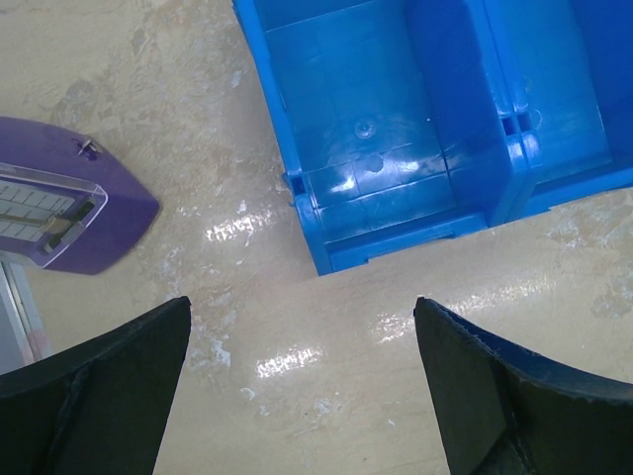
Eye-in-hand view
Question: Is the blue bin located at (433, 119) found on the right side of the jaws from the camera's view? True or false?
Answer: True.

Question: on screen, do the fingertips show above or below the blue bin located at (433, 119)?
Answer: Below.

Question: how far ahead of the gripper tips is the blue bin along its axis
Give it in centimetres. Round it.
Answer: Approx. 24cm.

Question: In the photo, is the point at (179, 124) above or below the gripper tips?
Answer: Above.

